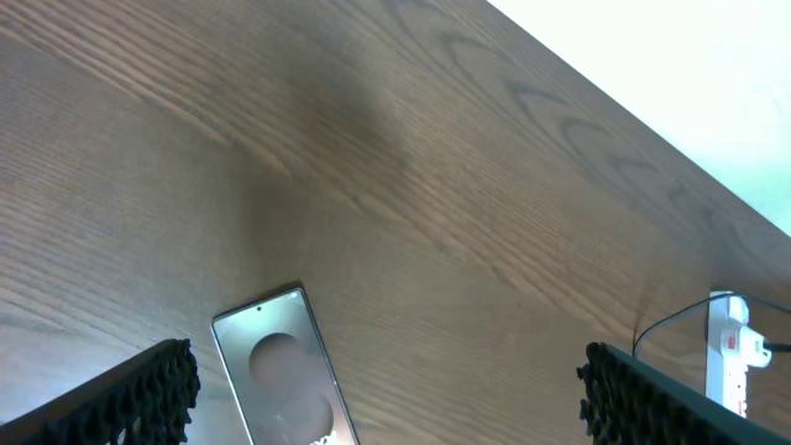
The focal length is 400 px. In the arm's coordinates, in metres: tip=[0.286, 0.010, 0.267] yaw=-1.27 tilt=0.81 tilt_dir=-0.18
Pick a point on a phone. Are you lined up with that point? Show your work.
Phone: pixel (267, 338)
Where the gripper would land if lowered straight down: (251, 332)
Offset right in the picture ~ 0.014 m
Offset up in the picture ~ -0.004 m
Picture right, in the arm's axes = (cos(yaw), sin(yaw)) = (cos(-1.27), sin(-1.27)) = (0.296, -0.955)
Picture up, in the arm's axes = (-sin(yaw), cos(yaw)) = (0.955, 0.296)
Move = offset right * picture right + offset up * picture up = 0.014 * (0.296, -0.955) + (-0.004) * (0.955, 0.296) = (0.000, -0.015) m
Goal = tip + move = (0.286, 0.010) + (0.000, -0.015) = (0.286, -0.005) m
Distance to move = sqrt(0.000**2 + (-0.015)**2) = 0.015 m
Lined up (within 0.02 m)? 0.015 < 0.02, so yes
